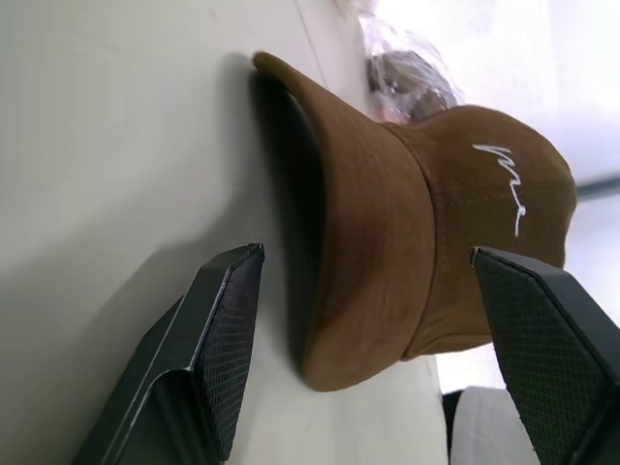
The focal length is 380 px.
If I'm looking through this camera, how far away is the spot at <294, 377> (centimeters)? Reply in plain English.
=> Seen from the camera, the spot at <294, 377> lies at a depth of 11.8cm.
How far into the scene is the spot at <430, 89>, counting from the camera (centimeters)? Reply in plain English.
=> The spot at <430, 89> appears at a camera distance of 43.1cm.
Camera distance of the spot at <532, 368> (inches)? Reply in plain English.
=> Measured from the camera, the spot at <532, 368> is 2.9in away.
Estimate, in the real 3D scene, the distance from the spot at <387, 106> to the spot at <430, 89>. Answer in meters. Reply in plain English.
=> Measured in 3D, the distance from the spot at <387, 106> to the spot at <430, 89> is 0.052m.
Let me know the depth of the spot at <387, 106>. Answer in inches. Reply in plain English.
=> From where the picture was taken, the spot at <387, 106> is about 18.0in away.
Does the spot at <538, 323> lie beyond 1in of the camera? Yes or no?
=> Yes.
